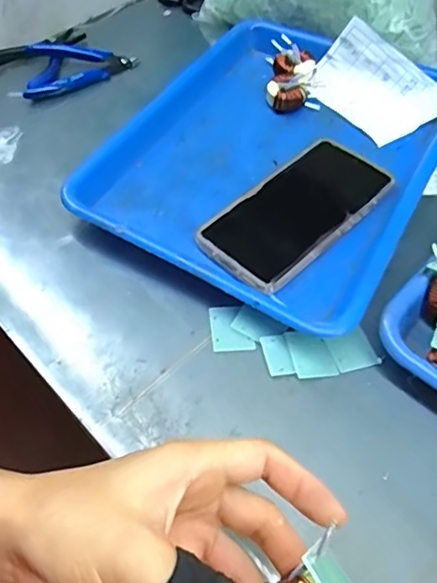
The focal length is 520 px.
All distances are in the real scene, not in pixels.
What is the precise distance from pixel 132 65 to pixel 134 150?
0.502ft

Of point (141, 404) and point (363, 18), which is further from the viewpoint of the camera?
point (363, 18)

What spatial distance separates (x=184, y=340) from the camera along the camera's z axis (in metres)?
0.370

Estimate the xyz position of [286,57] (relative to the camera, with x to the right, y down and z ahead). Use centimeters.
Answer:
(6.9, -24.3, 54.1)

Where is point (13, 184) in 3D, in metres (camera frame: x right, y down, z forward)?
(-0.182, -0.095, 0.446)

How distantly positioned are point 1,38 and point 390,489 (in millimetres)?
561

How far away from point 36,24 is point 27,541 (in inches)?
21.63

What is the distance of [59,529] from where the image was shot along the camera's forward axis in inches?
7.85

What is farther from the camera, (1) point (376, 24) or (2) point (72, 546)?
(1) point (376, 24)

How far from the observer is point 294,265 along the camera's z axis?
0.398m

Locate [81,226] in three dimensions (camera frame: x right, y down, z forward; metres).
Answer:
(-0.115, -0.054, 0.426)

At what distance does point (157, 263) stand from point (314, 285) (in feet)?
0.392

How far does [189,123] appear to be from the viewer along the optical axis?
1.629ft

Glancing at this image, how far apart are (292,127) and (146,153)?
0.146 m

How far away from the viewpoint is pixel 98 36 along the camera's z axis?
0.600 metres

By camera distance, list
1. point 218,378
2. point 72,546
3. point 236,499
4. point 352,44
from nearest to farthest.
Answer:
1. point 72,546
2. point 236,499
3. point 218,378
4. point 352,44

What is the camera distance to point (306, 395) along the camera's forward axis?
35.3cm

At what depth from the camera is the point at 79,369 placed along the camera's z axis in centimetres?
35.3

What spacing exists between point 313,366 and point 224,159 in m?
0.214

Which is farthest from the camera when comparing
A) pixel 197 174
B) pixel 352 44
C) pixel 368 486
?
pixel 352 44

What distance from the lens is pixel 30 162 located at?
46.1cm

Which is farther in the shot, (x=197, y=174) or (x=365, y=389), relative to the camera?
(x=197, y=174)

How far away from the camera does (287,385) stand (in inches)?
13.97
